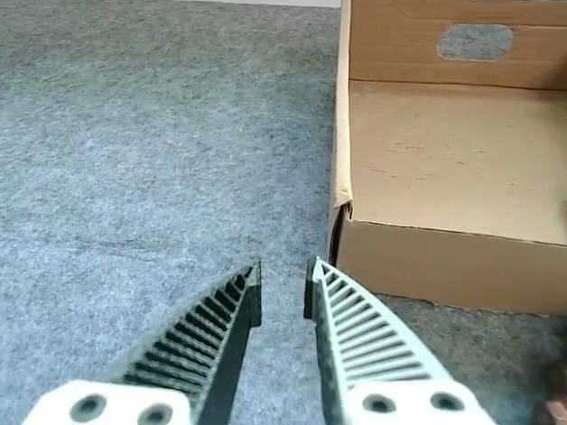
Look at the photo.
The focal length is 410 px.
estimated depth of the spot at [237, 205]:
9 inches.
the spot at [132, 15] vs the spot at [370, 366] farther:
The spot at [132, 15].
the spot at [379, 243] distance from viewpoint:
6 inches.
sensor-to-spot at [202, 23] distance:
15 inches.
